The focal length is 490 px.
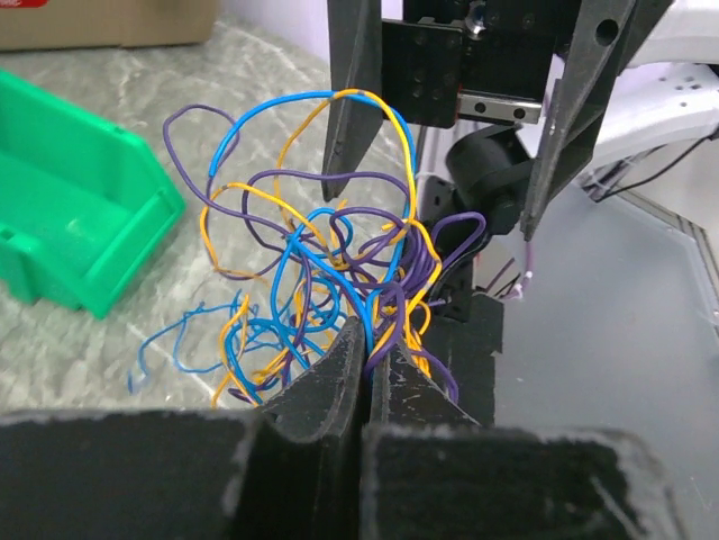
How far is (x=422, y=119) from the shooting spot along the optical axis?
0.251 m

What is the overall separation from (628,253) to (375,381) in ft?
2.403

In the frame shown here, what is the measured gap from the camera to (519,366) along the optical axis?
19.34 inches

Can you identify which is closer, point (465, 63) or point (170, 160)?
point (465, 63)

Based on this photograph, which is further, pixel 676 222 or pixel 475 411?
pixel 676 222

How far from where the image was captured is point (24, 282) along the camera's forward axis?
0.330 metres

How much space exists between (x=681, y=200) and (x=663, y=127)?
1.915 ft

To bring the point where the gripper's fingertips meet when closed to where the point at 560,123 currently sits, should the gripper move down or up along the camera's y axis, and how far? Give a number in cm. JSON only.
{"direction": "up", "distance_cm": 7.3}

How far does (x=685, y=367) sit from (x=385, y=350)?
0.657 m

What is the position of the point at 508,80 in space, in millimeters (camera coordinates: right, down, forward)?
(73, -93, 232)

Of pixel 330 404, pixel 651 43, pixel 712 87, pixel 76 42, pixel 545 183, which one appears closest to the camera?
pixel 330 404

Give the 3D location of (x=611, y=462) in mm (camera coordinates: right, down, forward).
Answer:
(17, 13, 31)

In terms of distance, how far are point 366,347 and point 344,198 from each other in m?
0.426

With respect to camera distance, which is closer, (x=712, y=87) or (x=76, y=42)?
(x=712, y=87)

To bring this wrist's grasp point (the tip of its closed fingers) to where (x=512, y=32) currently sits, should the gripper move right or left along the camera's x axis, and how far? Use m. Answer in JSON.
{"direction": "right", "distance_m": 0.064}

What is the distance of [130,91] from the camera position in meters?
0.504

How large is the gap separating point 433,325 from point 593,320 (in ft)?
0.792

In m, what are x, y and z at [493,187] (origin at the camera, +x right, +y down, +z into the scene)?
(0.121, -0.074, 0.427)

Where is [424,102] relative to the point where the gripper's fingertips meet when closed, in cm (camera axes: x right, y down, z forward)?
(2.8, -10.3, 9.5)

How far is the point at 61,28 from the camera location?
18.56 inches

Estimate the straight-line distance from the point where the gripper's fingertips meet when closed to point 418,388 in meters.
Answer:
0.059

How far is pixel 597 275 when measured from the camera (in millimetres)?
637

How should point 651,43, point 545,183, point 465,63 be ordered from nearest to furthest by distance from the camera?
point 545,183
point 465,63
point 651,43

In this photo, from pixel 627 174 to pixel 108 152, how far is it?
29.22 inches

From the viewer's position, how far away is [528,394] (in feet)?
1.555

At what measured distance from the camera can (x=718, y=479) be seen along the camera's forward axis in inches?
20.15

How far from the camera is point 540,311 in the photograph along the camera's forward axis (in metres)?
0.552
